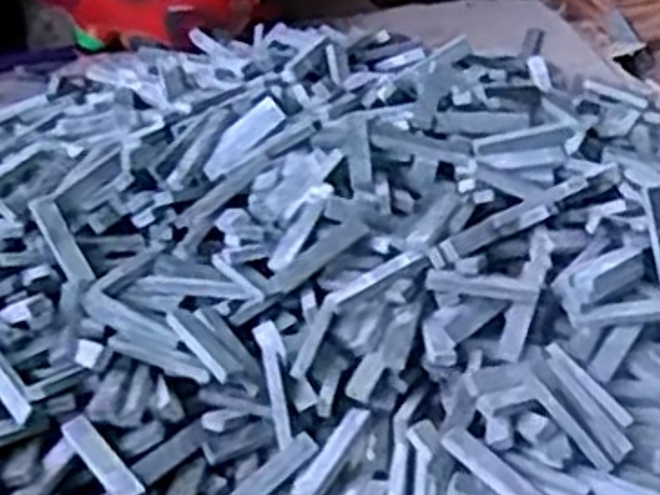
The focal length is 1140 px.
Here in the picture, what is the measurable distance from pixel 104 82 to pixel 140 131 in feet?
0.29

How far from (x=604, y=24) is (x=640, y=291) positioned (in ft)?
1.54

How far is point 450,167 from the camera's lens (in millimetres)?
727

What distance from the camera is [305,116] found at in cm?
74.5

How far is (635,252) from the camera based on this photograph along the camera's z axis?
26.76 inches

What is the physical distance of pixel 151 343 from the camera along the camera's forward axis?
65.6 cm

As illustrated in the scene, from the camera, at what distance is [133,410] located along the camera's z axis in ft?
2.07

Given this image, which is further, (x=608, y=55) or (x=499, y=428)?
(x=608, y=55)

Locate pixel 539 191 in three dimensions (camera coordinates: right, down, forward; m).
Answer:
(0.133, -0.036, 0.712)

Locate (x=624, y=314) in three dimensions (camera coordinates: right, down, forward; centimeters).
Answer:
(17.1, 3.9, 65.0)

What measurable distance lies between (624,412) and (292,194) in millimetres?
238

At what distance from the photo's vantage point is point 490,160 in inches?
28.40

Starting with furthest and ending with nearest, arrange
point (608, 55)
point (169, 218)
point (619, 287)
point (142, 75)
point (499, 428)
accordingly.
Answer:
point (608, 55) > point (142, 75) > point (169, 218) > point (619, 287) > point (499, 428)

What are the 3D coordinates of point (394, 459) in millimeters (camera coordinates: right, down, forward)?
(35, 114, 611)

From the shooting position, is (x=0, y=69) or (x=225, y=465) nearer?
(x=225, y=465)

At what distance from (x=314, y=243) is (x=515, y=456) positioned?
184mm

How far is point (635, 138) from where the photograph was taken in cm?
76.7

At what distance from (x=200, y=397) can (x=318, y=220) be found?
0.13 metres

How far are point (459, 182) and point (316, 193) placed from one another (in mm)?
92

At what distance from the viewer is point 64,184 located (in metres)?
0.73

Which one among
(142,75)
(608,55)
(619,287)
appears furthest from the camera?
(608,55)

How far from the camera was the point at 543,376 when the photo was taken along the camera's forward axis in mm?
609

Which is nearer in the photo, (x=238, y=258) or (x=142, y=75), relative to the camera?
(x=238, y=258)
